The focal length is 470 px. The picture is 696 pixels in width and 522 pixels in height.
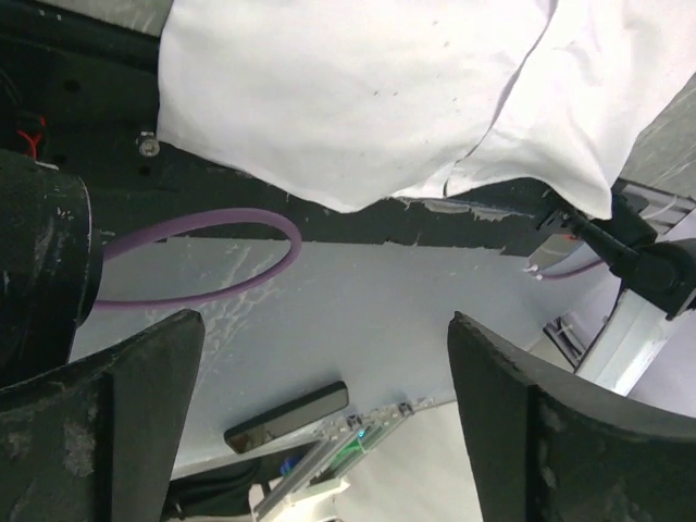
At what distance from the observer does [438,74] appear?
0.289m

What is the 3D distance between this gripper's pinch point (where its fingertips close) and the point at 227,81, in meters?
0.150

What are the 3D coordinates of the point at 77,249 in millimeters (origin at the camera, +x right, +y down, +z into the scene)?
(-71, -3, 122)

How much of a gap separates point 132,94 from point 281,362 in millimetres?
349

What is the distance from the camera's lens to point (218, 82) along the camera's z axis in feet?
0.772

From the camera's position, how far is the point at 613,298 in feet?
2.677

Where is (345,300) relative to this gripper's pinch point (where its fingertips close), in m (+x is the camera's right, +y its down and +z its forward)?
(0.005, 0.021, 0.316)

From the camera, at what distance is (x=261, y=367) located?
496mm

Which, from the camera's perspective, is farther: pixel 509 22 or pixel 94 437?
pixel 509 22

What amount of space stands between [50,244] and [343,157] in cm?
21.3

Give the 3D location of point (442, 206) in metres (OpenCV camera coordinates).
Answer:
(0.082, -0.048, 0.411)

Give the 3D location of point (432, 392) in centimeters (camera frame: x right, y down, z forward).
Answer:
(15.6, 24.2, 86.7)

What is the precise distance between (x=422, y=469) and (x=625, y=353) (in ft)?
3.445

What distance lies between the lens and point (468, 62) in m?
0.290

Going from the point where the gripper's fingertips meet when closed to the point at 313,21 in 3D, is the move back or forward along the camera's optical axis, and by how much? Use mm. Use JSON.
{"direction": "forward", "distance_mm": 80}

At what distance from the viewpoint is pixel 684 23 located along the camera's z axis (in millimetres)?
359

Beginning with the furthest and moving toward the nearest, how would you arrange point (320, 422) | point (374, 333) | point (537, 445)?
point (320, 422) > point (374, 333) > point (537, 445)

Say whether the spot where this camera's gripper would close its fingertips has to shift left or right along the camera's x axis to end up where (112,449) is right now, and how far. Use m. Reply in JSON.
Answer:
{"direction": "left", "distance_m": 0.039}

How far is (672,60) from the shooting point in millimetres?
396

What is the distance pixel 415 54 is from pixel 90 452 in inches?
10.01

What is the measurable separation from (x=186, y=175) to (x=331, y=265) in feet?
0.552

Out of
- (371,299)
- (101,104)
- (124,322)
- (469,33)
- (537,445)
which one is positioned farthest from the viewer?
(371,299)

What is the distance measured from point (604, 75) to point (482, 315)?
387 millimetres

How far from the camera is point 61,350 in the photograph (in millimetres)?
122

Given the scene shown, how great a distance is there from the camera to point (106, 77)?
0.210 metres

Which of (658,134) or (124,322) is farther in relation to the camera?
(658,134)
